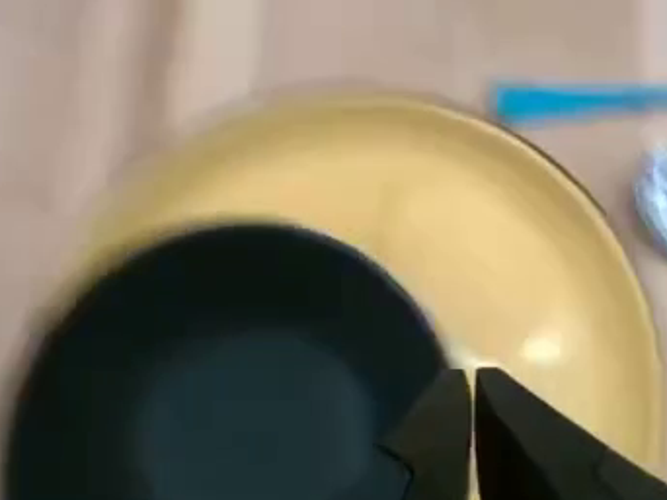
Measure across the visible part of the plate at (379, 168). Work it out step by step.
Physical span ~ 23.1 cm
Edge pixels: (147, 165), (650, 318)
Apparent span = sqrt((650 - 147)**2 + (318 - 165)**2) = 526 px
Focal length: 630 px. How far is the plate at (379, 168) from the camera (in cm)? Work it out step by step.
Depth = focal length * physical span / apparent span = 630 * 23.1 / 526 = 27.7 cm
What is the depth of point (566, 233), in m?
0.287
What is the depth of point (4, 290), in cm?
28.7
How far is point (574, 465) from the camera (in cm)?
7.0
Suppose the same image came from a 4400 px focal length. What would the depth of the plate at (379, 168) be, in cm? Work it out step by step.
Depth = focal length * physical span / apparent span = 4400 * 23.1 / 526 = 193.2 cm
